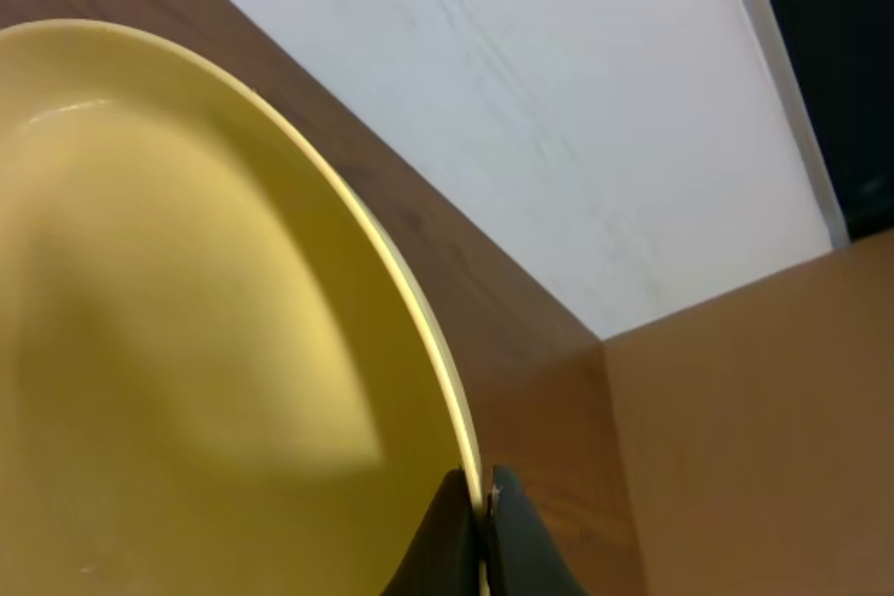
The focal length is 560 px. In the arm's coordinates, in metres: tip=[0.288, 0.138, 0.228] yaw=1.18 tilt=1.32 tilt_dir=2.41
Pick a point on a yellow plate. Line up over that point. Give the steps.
Yellow plate: pixel (145, 345)
Going straight down, the gripper lands at: (216, 585)
Gap right in the picture ~ -0.039 m
Gap up in the picture ~ 0.042 m
Picture right, in the arm's axes = (cos(yaw), sin(yaw)) = (cos(1.18), sin(1.18)) = (0.381, 0.925)
Picture up, in the arm's axes = (-sin(yaw), cos(yaw)) = (-0.925, 0.381)
Move = gap right * picture right + gap up * picture up = -0.039 * (0.381, 0.925) + 0.042 * (-0.925, 0.381) = (-0.054, -0.020) m
New position = tip + move = (0.288, 0.138) + (-0.054, -0.020) = (0.234, 0.118) m
Distance to move = sqrt((-0.054)**2 + (-0.020)**2) = 0.058 m
Lined up before the move (within 0.02 m)? 0.058 >= 0.02, so no
